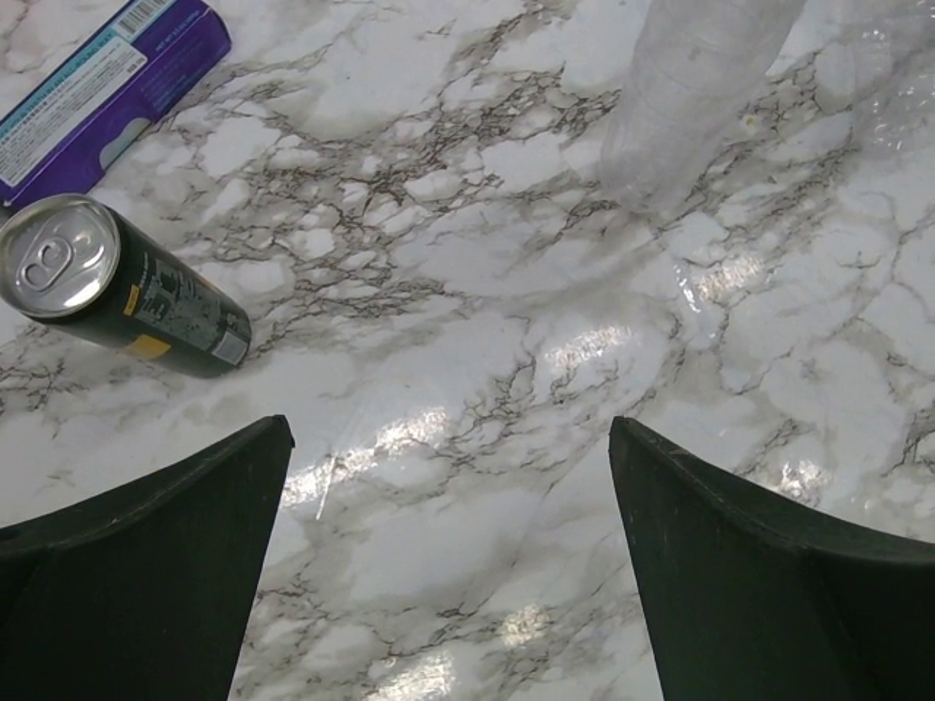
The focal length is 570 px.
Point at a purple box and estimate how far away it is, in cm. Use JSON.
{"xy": [154, 50], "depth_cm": 38.0}
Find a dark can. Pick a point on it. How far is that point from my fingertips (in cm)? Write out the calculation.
Where the fingertips would meet: pixel (446, 429), depth ≈ 14.9 cm
Dark can: pixel (82, 270), depth ≈ 23.4 cm
Forward = object depth − fingertip depth = 23.4 − 14.9 = 8.5 cm
Right of the fingertips ≈ -15.4 cm
Down from the fingertips ≈ -5.5 cm
Straight-line distance = √(forward² + right² + down²) = √(8.5² + (-15.4)² + (-5.5)²) = 18.4 cm
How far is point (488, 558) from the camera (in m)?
0.355
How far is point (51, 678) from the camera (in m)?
0.069
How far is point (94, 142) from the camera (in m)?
0.380
